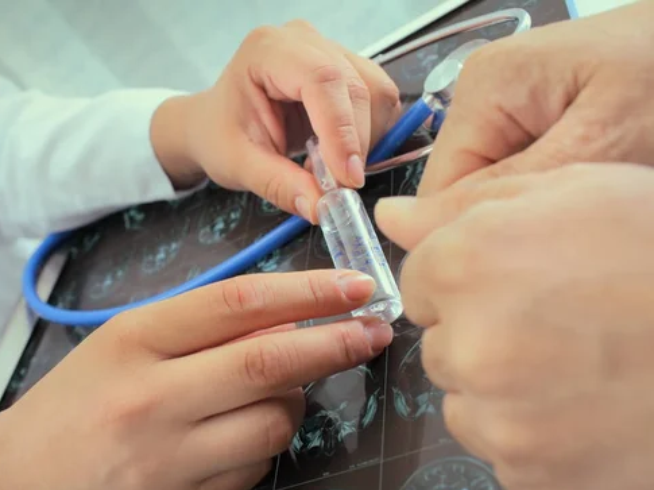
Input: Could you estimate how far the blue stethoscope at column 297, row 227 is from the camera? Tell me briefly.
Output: The z-distance from the camera to the blue stethoscope at column 297, row 227 is 42.6 centimeters.
